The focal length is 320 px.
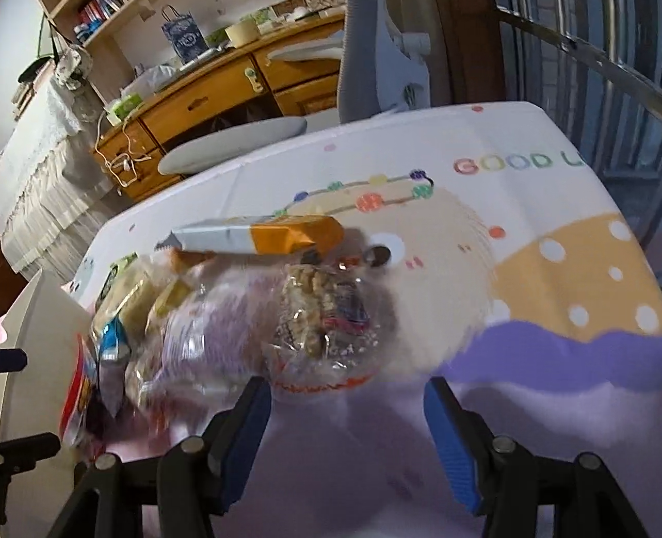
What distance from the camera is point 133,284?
0.755 feet

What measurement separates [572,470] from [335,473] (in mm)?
106

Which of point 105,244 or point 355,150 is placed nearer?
point 355,150

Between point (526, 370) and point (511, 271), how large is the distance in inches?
2.29

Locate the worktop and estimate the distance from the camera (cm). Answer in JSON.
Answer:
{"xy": [527, 162], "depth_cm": 20.2}

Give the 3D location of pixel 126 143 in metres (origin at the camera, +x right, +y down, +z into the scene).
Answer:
(-0.805, -0.513, 0.987)

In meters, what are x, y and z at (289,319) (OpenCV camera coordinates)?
(-0.020, 0.024, 0.152)

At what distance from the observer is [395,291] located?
17.6 cm

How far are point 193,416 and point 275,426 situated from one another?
0.062m

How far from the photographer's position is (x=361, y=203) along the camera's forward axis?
0.756 feet

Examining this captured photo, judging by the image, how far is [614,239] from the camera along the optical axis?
0.140m

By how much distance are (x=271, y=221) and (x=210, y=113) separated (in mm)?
969

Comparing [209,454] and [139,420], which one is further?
[139,420]

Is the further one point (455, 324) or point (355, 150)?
point (355, 150)

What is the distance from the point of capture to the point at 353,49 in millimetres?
322

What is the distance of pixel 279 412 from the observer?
0.508 ft

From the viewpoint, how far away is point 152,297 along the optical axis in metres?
0.227

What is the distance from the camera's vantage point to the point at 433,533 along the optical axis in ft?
0.310
